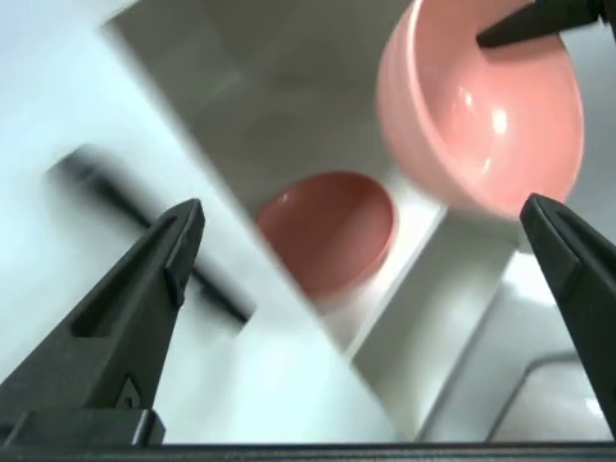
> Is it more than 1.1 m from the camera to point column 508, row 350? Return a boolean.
False
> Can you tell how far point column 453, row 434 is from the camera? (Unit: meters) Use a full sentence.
Point column 453, row 434 is at a depth of 0.626 m.
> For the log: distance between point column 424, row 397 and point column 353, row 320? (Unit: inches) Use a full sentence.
The vector from point column 424, row 397 to point column 353, row 320 has a length of 10.7 in.
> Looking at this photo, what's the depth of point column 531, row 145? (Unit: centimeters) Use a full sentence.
Seen from the camera, point column 531, row 145 lies at a depth of 27.9 cm.
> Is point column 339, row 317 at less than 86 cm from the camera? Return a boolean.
True
